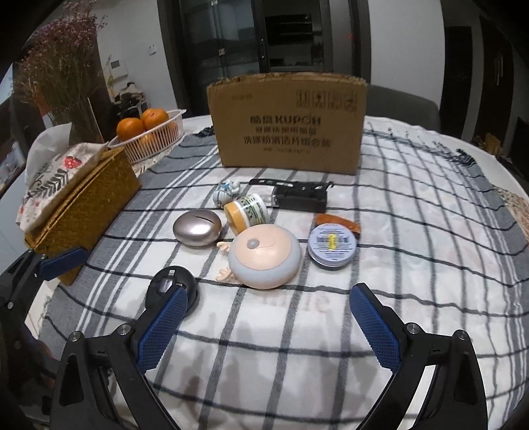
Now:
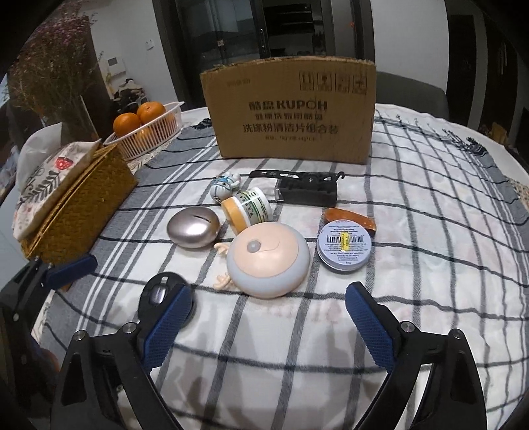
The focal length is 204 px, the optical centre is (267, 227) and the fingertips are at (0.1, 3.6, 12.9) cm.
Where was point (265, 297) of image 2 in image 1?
[262, 289]
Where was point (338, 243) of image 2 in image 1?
[326, 243]
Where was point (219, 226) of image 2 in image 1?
[221, 227]
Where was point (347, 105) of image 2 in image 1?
[338, 121]
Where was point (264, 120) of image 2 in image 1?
[263, 133]
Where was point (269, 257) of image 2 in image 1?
[266, 254]
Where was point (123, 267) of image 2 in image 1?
[129, 263]
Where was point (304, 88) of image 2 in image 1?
[300, 105]
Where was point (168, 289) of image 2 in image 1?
[174, 281]
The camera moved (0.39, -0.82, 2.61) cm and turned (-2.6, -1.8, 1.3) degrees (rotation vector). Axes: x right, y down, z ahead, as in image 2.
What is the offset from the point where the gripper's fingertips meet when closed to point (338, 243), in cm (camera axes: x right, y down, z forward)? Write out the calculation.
In image 1: (326, 243)
Lens distortion: small
Corrected for the turn = (326, 243) rotated by (2.6, 1.8, -1.3) degrees = (333, 232)
Disparity in y = 232 - 243 = -11 px
Pixels from centre = 232 - 227 = 5 px
Depth = (focal length · move down - pixels from centre · move ahead) / disparity = (204 · (-0.82) - 5 · 2.61) / (-11) = (-167.28 - 13.05) / (-11) = -180.33 / (-11) = 16.4 cm
Right of the camera ≈ 5.9 cm
Down from the camera ≈ 1.3 cm
Offset = (right, down, depth) - fingertips = (5.9, 1.3, 16.4) - (0.1, 3.6, 12.9) = (5.8, -2.3, 3.5) cm
Between the fingers? no
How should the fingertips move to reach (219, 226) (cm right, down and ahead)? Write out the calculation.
In image 1: (221, 227)
Lens distortion: small
Corrected for the turn = (221, 227) rotated by (2.6, 1.8, -1.3) degrees = (228, 219)
Disparity in x = 228 - 219 = 9 px, too small to triangulate
Estimated depth ≈ 20.5 cm
Right of the camera = (x - centre x) · depth / focal length = (219 - 267) · 20.5 / 204 = -4.8 cm
Down from the camera = (y - centre y) · depth / focal length = (226 - 227) · 20.5 / 204 = -0.1 cm
Offset = (right, down, depth) - fingertips = (-4.8, -0.1, 20.5) - (0.1, 3.6, 12.9) = (-4.9, -3.7, 7.6) cm
Between the fingers? no
